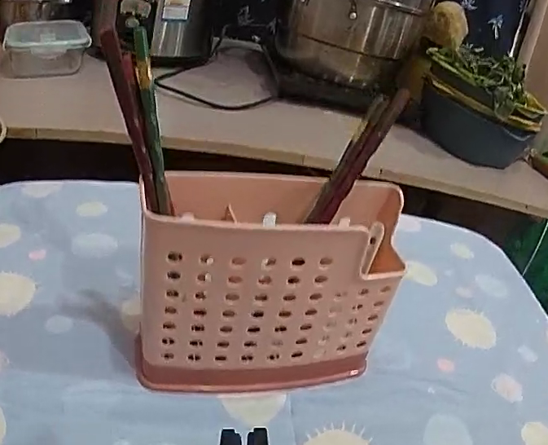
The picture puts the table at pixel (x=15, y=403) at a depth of 0.304 m.
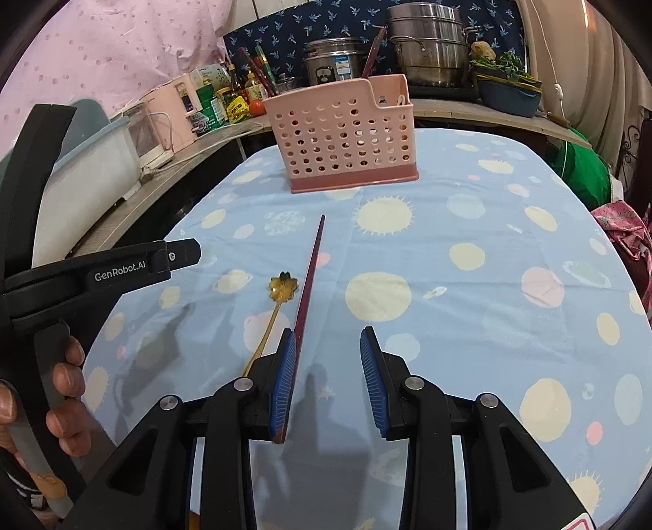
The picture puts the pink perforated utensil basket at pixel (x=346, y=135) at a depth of 0.281 m.
